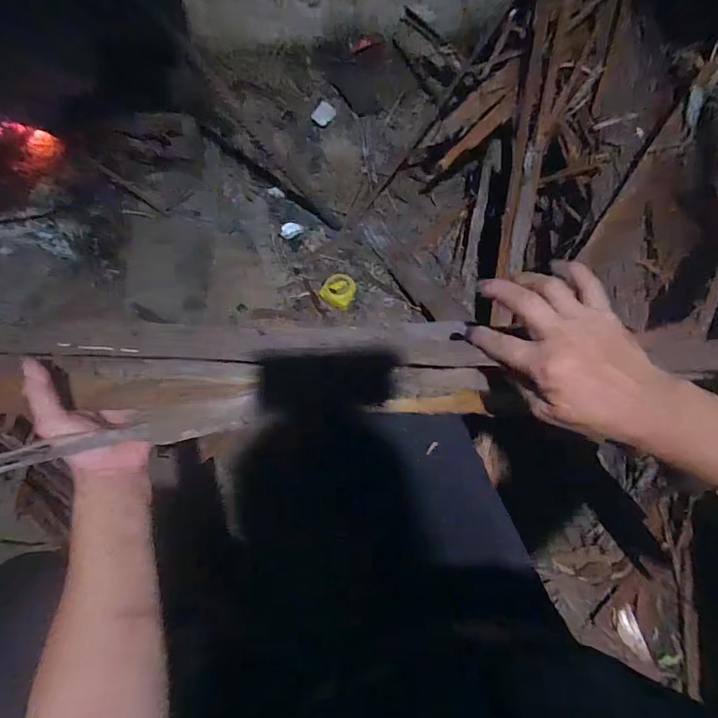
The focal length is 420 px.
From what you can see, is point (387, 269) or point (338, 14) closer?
point (387, 269)

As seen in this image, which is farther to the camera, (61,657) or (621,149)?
(621,149)

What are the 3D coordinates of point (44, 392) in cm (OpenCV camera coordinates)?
(-26.0, 2.8, 35.0)

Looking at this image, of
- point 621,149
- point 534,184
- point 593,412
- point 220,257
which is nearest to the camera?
point 593,412

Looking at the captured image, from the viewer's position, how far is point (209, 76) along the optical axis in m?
1.150

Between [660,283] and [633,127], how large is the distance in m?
0.296

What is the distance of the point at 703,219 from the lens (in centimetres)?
60.1

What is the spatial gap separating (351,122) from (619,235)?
2.667ft

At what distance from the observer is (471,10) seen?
120.0 centimetres

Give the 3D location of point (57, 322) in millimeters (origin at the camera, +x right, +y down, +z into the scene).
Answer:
(-642, -79, 902)

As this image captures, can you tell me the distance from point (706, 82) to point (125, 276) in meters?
1.118

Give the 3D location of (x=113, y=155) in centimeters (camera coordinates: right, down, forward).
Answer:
(-56.8, -46.9, 97.8)

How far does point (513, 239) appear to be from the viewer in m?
0.815

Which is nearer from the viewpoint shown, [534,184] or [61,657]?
[61,657]

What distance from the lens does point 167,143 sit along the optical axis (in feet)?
3.200

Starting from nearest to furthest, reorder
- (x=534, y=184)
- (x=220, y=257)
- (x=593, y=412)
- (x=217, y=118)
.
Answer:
1. (x=593, y=412)
2. (x=534, y=184)
3. (x=220, y=257)
4. (x=217, y=118)

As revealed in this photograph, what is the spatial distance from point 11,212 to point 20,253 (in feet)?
0.436

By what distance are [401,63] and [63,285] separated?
1.080 m

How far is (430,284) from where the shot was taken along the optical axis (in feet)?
3.043

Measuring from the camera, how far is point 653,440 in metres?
0.283

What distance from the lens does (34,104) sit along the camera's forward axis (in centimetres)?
89.4

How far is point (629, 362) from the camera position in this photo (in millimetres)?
294

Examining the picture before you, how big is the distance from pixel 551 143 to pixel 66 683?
998mm
